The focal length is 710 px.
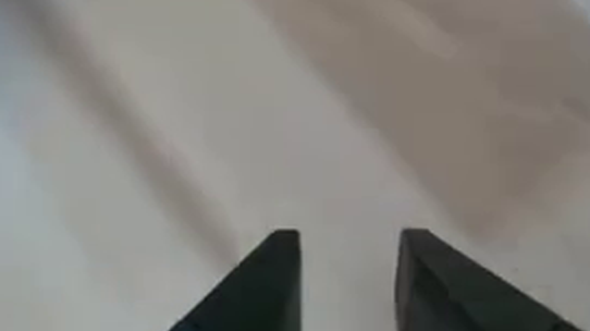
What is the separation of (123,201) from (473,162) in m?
0.10

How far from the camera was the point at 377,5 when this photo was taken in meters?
0.15

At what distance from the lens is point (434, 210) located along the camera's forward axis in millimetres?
144

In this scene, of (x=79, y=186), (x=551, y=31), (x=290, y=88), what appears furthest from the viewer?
(x=79, y=186)

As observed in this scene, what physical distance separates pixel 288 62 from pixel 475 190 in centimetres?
5.2

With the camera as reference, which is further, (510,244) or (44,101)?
(44,101)

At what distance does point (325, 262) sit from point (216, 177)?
0.04 m

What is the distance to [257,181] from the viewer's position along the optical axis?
16.6cm

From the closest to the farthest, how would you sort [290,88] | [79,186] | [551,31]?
[551,31], [290,88], [79,186]

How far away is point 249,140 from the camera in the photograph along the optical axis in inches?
6.61

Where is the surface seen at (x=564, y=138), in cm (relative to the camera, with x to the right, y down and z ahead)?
(5.0, -0.5, 13.2)

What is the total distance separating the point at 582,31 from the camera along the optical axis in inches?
5.11

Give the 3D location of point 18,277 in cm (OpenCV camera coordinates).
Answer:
(-8.2, 3.3, 20.9)

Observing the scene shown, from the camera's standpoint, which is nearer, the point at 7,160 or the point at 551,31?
the point at 551,31

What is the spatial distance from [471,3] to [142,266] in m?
0.10

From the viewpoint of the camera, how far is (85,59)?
0.643ft

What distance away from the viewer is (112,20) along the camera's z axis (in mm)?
191

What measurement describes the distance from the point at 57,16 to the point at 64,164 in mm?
43

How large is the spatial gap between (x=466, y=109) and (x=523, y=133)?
0.01 metres

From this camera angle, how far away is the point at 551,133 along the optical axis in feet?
0.44

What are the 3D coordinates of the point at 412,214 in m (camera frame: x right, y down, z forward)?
(0.024, 0.010, 0.147)

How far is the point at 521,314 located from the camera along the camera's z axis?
7.7 cm

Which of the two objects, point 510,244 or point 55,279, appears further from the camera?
point 55,279
